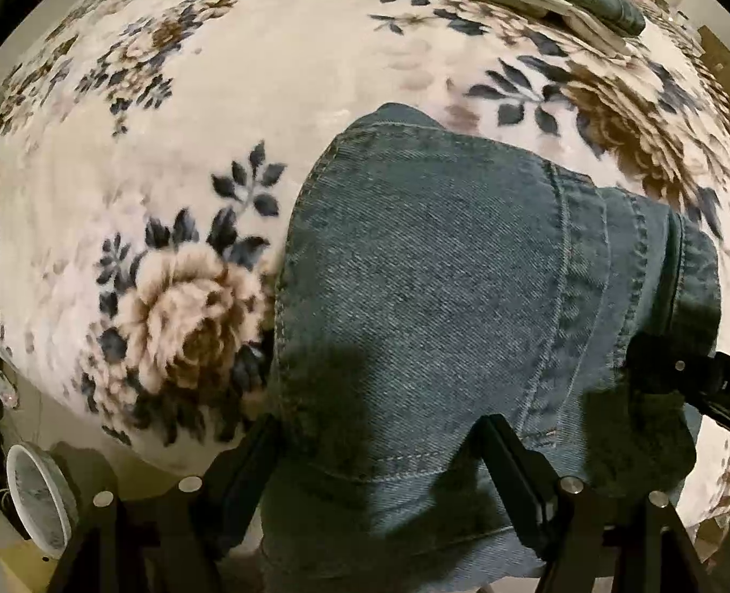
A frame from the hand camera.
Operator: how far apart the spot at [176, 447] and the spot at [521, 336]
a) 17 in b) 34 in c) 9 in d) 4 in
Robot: c)
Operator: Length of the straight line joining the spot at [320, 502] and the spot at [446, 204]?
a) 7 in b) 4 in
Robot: b)
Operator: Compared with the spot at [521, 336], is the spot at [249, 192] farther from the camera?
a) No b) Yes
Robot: b)
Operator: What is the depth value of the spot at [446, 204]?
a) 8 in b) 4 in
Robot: b)
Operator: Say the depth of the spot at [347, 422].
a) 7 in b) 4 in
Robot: b)
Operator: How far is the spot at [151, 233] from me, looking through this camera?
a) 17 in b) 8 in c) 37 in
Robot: b)
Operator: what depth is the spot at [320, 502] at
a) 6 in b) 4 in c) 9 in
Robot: b)
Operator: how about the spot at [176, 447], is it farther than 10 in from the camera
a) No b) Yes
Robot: a)
